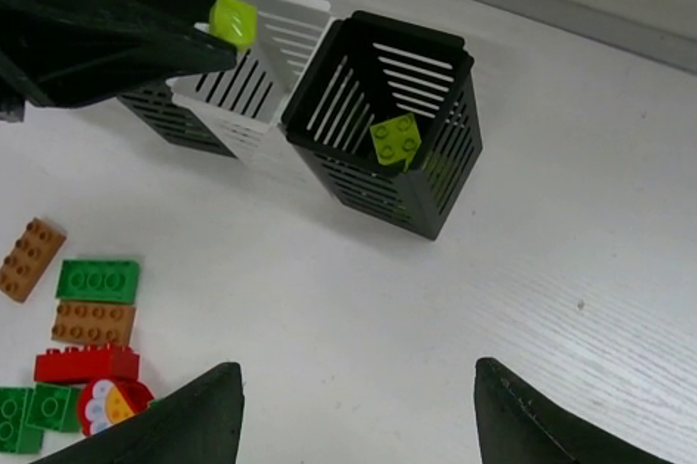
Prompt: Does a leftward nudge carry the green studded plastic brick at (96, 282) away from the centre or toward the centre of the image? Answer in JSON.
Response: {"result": "away from the centre"}

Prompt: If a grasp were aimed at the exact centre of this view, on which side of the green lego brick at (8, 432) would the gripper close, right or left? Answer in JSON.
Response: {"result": "right"}

